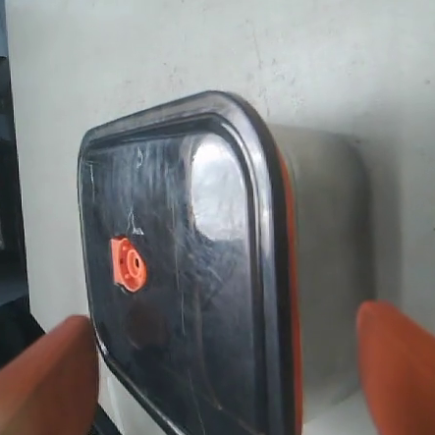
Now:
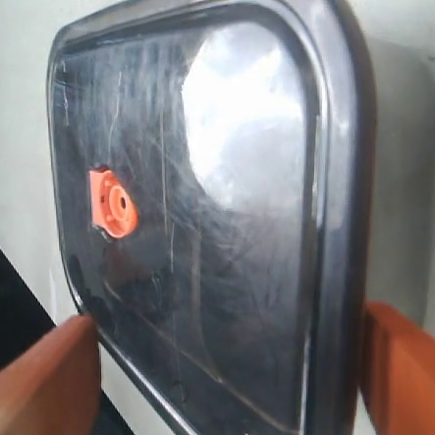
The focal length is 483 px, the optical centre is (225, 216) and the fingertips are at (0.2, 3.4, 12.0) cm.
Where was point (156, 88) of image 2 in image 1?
[156, 176]
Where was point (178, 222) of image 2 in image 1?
[174, 273]
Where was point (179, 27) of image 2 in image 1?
[168, 133]
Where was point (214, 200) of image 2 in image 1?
[197, 254]
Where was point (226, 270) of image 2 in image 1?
[207, 305]
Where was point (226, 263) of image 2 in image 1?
[207, 300]
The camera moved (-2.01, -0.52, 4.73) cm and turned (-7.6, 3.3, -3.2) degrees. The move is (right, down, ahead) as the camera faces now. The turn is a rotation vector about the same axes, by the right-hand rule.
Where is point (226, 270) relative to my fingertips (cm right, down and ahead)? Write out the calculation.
Match in image 1: (207, 305)
Lens distortion: small
With the camera's turn undone = (207, 305) rotated by (7.6, -3.3, 3.2) degrees = (176, 238)
Disparity in x = 176 - 226 = -50 px
Pixels from centre = 176 - 225 = -49 px
Depth = (focal length × move right - pixels from centre × move ahead) / disparity = (483 × (-2.01) - (-49) × 4.73) / (-50) = (-970.83 - (-231.77)) / (-50) = -739.06 / (-50) = 14.8 cm
Right of the camera = (x - centre x) × depth / focal length = (226 - 225) × 14.8 / 483 = 0.0 cm
Down from the camera = (y - centre y) × depth / focal length = (270 - 216) × 14.8 / 483 = 1.7 cm
Offset = (right, down, depth) - fingertips = (0.0, 1.7, 14.8) - (0.2, 3.4, 12.0) = (-0.2, -1.7, 2.8) cm
If I closed now, would that point be between the fingertips? no
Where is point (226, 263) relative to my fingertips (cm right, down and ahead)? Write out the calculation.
Match in image 1: (207, 300)
Lens distortion: small
With the camera's turn undone = (207, 300) rotated by (7.6, -3.3, 3.2) degrees = (177, 233)
Disparity in x = 177 - 226 = -49 px
Pixels from centre = 177 - 225 = -48 px
Depth = (focal length × move right - pixels from centre × move ahead) / disparity = (483 × (-2.01) - (-48) × 4.73) / (-49) = (-970.83 - (-227.04)) / (-49) = -743.79 / (-49) = 15.2 cm
Right of the camera = (x - centre x) × depth / focal length = (226 - 225) × 15.2 / 483 = 0.0 cm
Down from the camera = (y - centre y) × depth / focal length = (263 - 216) × 15.2 / 483 = 1.5 cm
Offset = (right, down, depth) - fingertips = (0.0, 1.5, 15.2) - (0.2, 3.4, 12.0) = (-0.2, -1.9, 3.2) cm
If I closed now, would that point be between the fingertips? no
